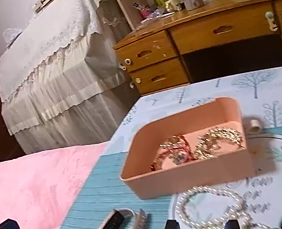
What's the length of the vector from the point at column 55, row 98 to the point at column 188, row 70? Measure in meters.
Somewhere around 0.919 m.

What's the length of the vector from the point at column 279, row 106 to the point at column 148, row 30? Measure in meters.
Somewhere around 0.995 m.

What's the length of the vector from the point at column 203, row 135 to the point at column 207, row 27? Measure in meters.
Somewhere around 0.816 m.

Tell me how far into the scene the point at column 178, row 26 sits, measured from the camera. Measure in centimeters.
Estimated at 108.8 cm.

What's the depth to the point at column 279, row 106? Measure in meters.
Estimated at 0.343 m.

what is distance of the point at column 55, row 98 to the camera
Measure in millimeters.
Roughly 1619 mm.

